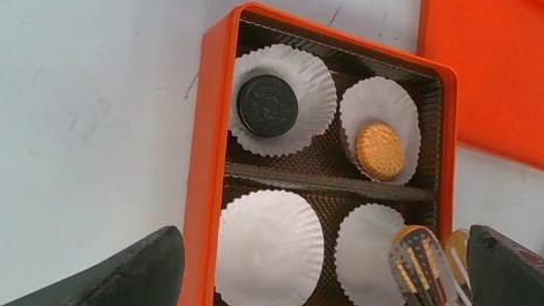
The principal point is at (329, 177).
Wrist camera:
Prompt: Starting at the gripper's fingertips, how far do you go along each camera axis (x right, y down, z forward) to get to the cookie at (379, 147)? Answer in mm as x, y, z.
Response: (43, -43, 265)

